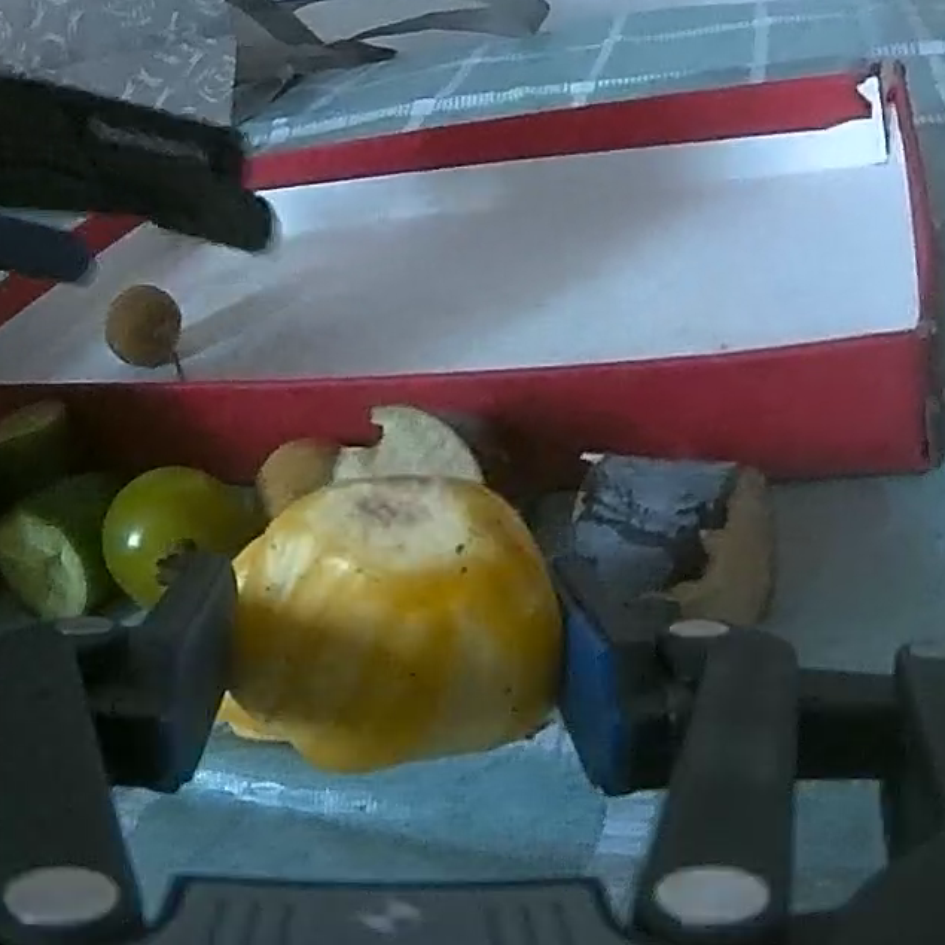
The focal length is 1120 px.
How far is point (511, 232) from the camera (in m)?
0.397
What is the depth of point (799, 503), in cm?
22.3
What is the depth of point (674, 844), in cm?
6.2
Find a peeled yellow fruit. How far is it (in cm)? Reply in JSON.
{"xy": [399, 610], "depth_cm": 11.4}
